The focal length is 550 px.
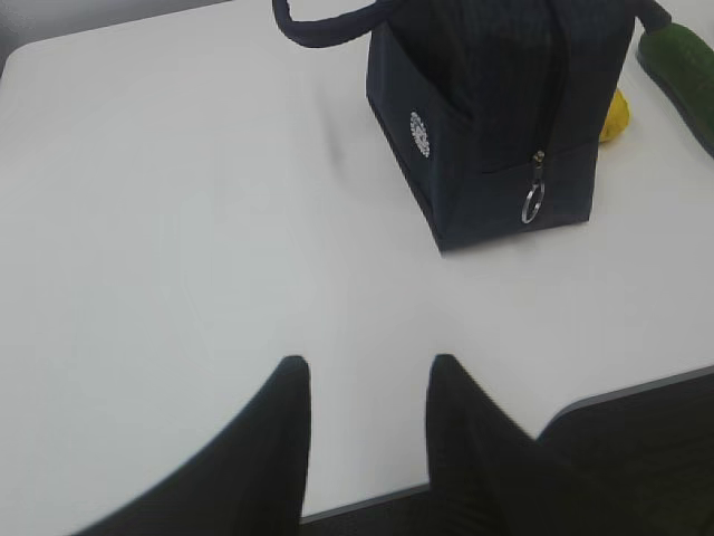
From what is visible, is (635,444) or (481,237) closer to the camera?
(635,444)

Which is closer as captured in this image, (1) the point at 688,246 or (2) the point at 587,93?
(2) the point at 587,93

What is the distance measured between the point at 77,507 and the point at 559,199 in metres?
0.376

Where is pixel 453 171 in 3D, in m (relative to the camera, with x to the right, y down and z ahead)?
(0.064, -0.052, 0.363)

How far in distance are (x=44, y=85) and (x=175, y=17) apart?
0.564ft

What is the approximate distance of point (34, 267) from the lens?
0.460 metres

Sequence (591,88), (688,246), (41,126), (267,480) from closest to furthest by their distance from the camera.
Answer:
1. (267,480)
2. (591,88)
3. (688,246)
4. (41,126)

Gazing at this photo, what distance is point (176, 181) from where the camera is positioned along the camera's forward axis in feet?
1.654

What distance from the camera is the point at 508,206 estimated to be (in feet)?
1.258

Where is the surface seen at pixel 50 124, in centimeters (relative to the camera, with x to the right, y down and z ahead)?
(-31.8, -13.0, 57.4)

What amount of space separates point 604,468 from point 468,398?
27.8 cm

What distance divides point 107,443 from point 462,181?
0.289m

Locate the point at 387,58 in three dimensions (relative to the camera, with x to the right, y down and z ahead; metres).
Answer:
(0.024, -0.148, 0.426)

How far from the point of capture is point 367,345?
38.6 centimetres

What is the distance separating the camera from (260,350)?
1.285ft

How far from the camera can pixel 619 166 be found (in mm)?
459

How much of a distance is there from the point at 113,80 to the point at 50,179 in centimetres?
14.8

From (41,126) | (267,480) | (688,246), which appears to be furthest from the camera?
(41,126)

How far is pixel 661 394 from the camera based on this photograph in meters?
0.347

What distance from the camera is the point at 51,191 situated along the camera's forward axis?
1.686 feet

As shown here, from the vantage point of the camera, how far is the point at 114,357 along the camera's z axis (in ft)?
1.314

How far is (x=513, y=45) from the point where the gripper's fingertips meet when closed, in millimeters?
245

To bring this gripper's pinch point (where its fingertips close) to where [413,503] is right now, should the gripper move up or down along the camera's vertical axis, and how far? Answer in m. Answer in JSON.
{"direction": "down", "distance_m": 0.111}

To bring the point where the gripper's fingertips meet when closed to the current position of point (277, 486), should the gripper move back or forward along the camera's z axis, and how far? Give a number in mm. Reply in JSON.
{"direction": "back", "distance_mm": 38}

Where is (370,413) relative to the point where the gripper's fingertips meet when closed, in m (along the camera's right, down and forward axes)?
(0.006, 0.071, 0.236)

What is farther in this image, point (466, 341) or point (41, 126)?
point (41, 126)
